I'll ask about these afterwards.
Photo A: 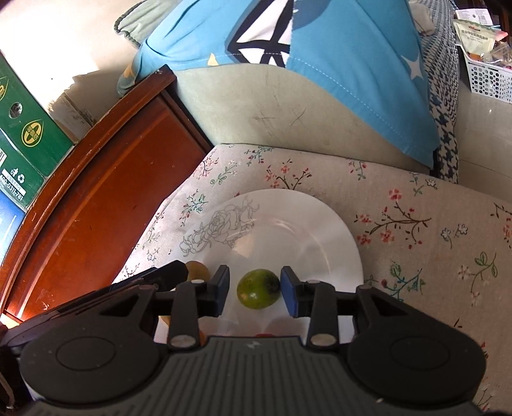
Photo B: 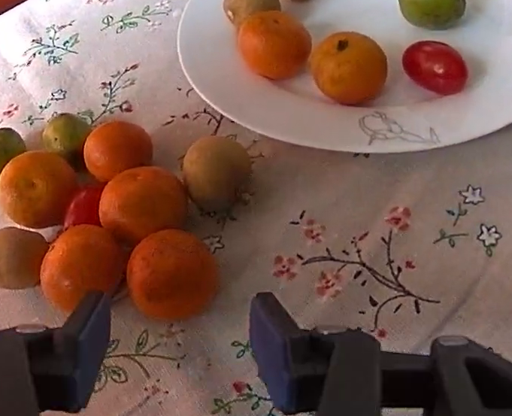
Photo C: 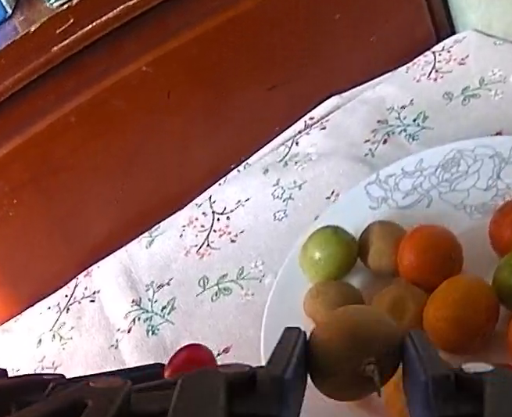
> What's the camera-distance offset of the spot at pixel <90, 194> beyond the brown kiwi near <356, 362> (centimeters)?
28.2 centimetres
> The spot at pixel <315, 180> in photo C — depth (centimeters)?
37.4 centimetres
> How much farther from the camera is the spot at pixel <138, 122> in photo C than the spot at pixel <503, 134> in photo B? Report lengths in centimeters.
18.5 centimetres
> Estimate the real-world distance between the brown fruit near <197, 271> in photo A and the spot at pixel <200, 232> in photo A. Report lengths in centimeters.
5.4 centimetres
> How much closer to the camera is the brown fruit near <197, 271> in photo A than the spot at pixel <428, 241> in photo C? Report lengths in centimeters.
4.4 centimetres
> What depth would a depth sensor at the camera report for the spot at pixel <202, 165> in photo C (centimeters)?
42.8 centimetres
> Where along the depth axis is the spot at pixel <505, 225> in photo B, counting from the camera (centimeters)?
18.9 centimetres
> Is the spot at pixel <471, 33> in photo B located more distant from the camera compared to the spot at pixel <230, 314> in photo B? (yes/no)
Yes
